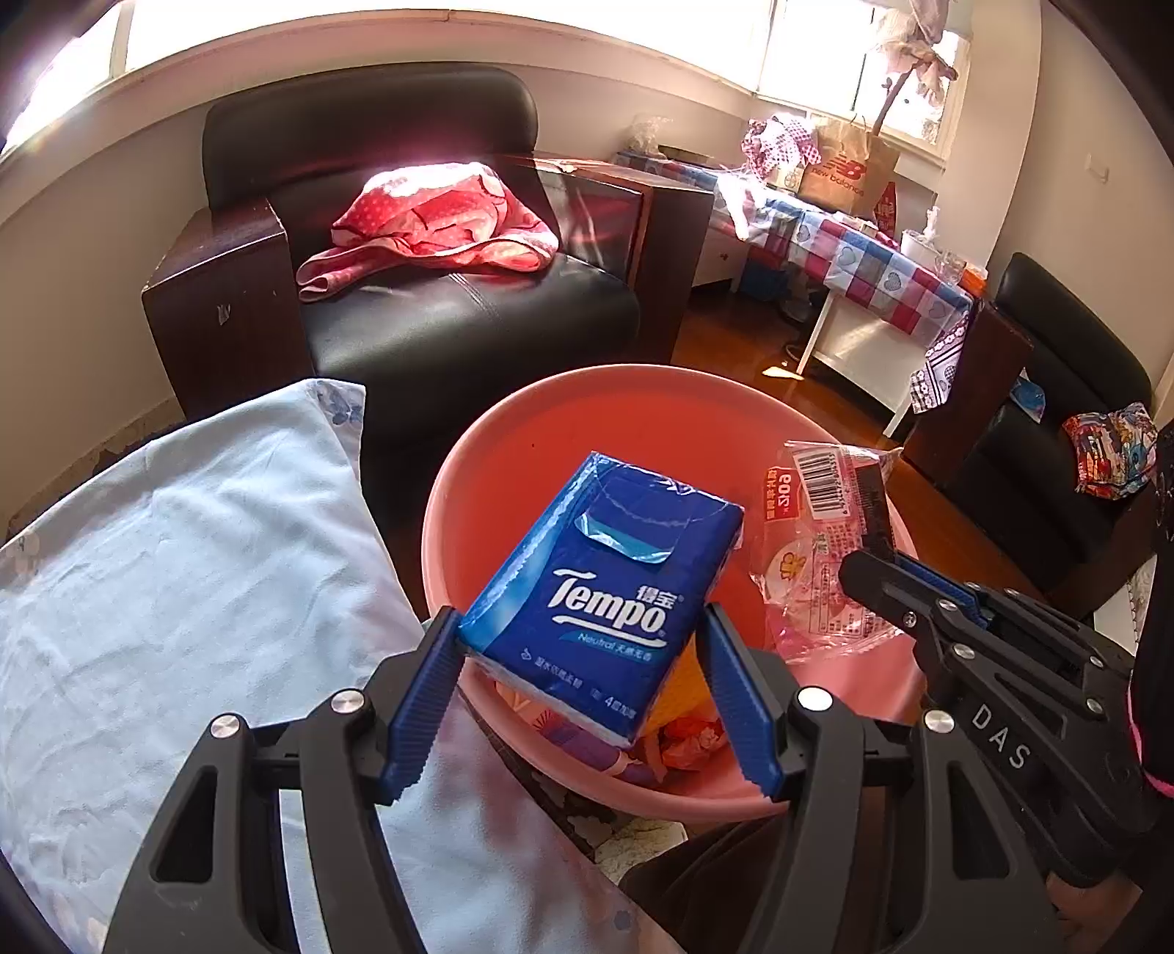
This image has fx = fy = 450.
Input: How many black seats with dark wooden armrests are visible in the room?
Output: Two black seats with dark wooden armrests are visible.
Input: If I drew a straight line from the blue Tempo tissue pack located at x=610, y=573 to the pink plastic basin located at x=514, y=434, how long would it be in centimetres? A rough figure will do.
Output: The distance from the blue Tempo tissue pack located at x=610, y=573 to the pink plastic basin located at x=514, y=434 is 12 cm.
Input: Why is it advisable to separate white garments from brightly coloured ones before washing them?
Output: Dye from the brightly coloured garments may run and stain the white ones.
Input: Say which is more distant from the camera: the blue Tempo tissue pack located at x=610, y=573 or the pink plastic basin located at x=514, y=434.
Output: Looking at the blue Tempo tissue pack located at x=610, y=573 and the pink plastic basin located at x=514, y=434, the one further back is the pink plastic basin.
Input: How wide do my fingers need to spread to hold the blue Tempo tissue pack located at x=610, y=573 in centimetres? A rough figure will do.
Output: The blue Tempo tissue pack located at x=610, y=573 is approximately 5 cm in width.
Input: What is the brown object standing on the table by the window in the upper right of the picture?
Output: It is a brown New Balance shopping bag.
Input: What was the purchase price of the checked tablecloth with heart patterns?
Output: The photo does not show what the tablecloth cost, so its price cannot be determined.
